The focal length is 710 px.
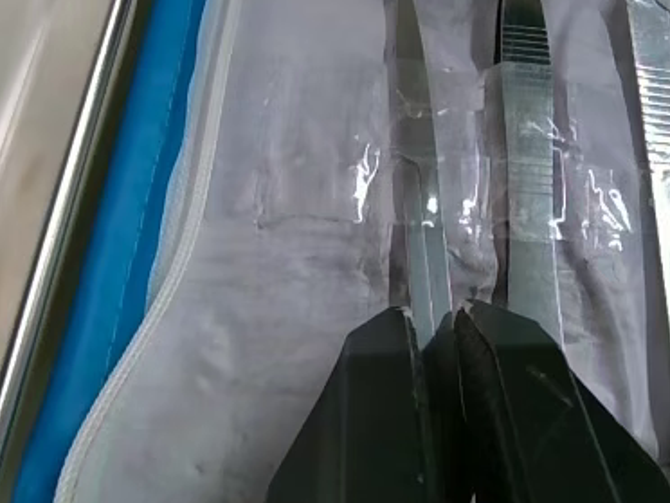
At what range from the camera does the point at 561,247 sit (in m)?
0.113

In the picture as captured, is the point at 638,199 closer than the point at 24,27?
Yes

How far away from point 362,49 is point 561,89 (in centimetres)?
3.7

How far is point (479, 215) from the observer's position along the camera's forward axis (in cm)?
11.4

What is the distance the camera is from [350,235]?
0.112 meters

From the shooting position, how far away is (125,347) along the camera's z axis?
0.333ft

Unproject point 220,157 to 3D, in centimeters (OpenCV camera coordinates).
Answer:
(-1.9, -1.5, 11.7)

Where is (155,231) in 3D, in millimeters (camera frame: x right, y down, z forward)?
(-27, -3, 110)

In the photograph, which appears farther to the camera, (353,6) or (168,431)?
(353,6)

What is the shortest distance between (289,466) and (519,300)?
5.4 centimetres

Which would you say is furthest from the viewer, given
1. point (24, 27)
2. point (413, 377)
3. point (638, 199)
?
point (24, 27)

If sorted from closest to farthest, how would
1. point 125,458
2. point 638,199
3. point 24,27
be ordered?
point 125,458, point 638,199, point 24,27

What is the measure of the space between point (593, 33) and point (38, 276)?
0.356 feet

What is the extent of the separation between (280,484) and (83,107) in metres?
0.071

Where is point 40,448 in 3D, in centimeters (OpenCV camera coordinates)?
(-3.8, 2.5, 9.2)

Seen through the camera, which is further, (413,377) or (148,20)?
(148,20)

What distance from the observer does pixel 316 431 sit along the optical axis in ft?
0.227

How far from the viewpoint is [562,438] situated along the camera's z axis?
0.064 metres

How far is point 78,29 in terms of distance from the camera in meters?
0.116

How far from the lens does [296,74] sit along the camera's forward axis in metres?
0.127

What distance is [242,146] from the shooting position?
11.8 centimetres

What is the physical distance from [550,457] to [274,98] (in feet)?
0.267
